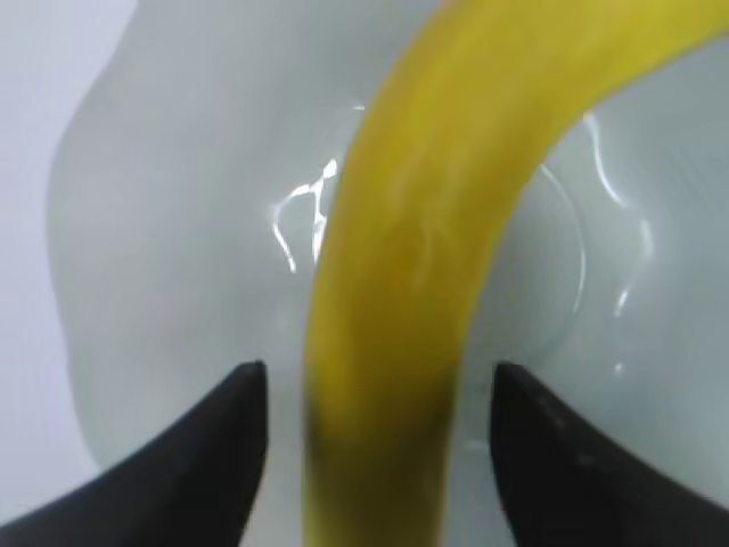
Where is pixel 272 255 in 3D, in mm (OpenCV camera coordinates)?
(-31, 1, 187)

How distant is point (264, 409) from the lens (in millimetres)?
118

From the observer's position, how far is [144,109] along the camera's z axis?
0.527 feet

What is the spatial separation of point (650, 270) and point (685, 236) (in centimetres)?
1.5

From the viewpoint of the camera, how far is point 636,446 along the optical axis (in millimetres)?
195

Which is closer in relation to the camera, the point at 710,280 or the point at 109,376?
the point at 710,280

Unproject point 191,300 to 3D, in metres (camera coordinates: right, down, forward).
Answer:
(-0.052, 0.014, 0.168)

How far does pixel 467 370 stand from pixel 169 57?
136 mm

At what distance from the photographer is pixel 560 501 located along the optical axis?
3.24 inches

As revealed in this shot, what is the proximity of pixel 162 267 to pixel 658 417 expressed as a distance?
6.74 inches

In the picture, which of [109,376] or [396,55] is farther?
[109,376]

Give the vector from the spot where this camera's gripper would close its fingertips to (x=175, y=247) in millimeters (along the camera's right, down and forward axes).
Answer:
(-58, -37, 44)

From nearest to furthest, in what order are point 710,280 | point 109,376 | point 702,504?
1. point 702,504
2. point 710,280
3. point 109,376

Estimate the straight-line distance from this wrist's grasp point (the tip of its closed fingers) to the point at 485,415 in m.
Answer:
0.09

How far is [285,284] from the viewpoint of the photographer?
0.620 feet

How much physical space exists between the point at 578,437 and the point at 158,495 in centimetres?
6.1

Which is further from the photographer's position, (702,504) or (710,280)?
(710,280)

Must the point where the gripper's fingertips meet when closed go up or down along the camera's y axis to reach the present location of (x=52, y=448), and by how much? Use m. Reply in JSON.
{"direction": "down", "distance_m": 0.036}

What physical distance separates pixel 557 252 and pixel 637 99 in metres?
0.05

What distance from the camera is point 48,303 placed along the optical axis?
7.90 inches

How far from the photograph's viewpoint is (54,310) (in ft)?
0.66

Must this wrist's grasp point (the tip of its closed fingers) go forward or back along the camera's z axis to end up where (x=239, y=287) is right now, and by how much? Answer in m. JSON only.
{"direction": "forward", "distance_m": 0.058}

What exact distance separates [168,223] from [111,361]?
2.74 inches

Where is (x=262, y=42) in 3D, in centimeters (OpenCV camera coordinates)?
(-2.8, -5.8, 15.5)

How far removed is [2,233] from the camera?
0.20m

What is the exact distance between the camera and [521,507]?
0.10 m

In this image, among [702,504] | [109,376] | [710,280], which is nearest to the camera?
[702,504]
